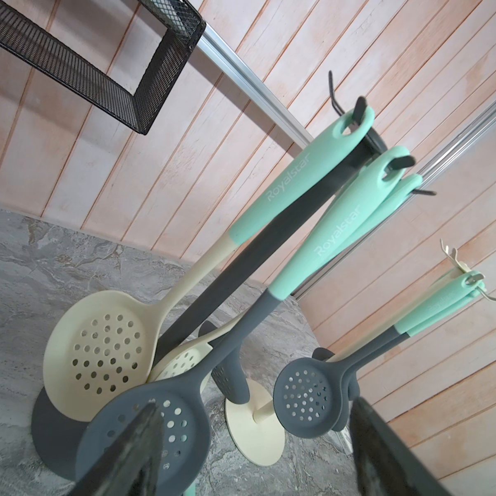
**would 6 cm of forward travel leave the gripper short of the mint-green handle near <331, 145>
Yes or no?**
Yes.

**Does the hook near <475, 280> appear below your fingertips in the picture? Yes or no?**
No.

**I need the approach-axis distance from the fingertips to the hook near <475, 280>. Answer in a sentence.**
The approach depth from the fingertips to the hook near <475, 280> is about 20.7 cm.

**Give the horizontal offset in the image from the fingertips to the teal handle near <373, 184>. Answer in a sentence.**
The sideways correction needed to align the end effector with the teal handle near <373, 184> is 6.3 cm right.

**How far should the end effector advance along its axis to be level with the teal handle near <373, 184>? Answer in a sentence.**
For the fingertips to be even with the teal handle near <373, 184>, the arm must advance 8.9 cm.

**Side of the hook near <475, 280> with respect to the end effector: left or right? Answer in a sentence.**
Relative to the end effector, the hook near <475, 280> falls on the right.

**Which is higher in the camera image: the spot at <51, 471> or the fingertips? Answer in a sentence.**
In the camera image, the fingertips appear higher than the spot at <51, 471>.

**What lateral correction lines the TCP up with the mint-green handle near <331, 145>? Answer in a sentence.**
To line the gripper up with the mint-green handle near <331, 145>, it needs to move 4.1 cm right.

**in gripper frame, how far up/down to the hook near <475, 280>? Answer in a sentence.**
For the arm to point straight at the hook near <475, 280>, its up/down shift in gripper coordinates is 8.0 cm down.

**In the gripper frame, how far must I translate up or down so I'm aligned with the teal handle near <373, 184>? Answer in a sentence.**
The up/down offset of the teal handle near <373, 184> from the tool axis, in the gripper's own frame, is 5.1 cm up.

